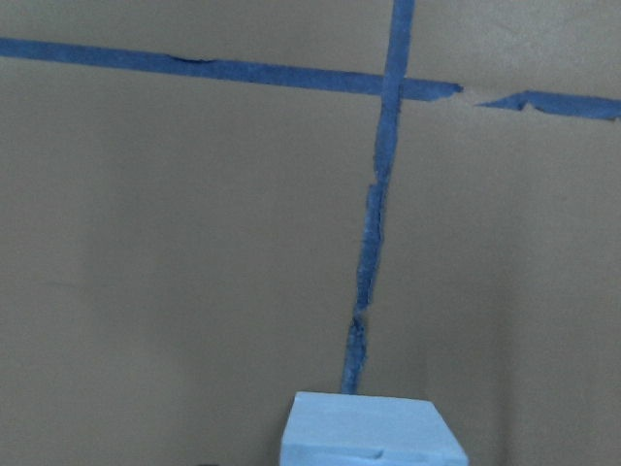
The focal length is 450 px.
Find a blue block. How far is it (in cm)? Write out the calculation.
Position in the image: (333, 429)
Edges: (285, 429), (448, 429)
Apparent size = 448 - 285 = 163 px
Real size ≈ 6.1 cm
Distance = focal length × real size / apparent size = 450 × 6.1 / 163 = 16.8 cm
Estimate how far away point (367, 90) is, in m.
0.213
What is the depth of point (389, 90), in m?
0.212
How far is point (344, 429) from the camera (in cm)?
15.9
